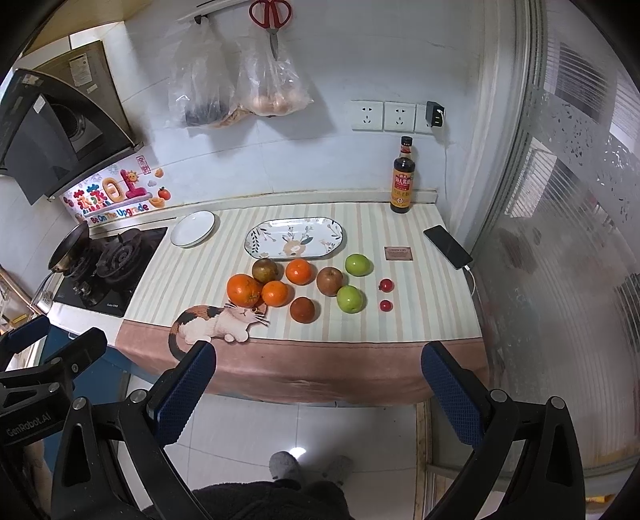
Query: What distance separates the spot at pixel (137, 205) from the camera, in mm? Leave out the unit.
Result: 829
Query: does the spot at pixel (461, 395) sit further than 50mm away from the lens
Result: Yep.
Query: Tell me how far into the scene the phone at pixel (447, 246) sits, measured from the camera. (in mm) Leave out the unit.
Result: 630
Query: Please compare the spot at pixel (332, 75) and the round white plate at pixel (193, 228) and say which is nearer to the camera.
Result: spot at pixel (332, 75)
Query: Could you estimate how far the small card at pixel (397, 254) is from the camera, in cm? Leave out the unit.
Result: 64.1
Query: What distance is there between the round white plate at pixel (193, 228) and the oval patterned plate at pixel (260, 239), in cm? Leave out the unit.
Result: 29.2
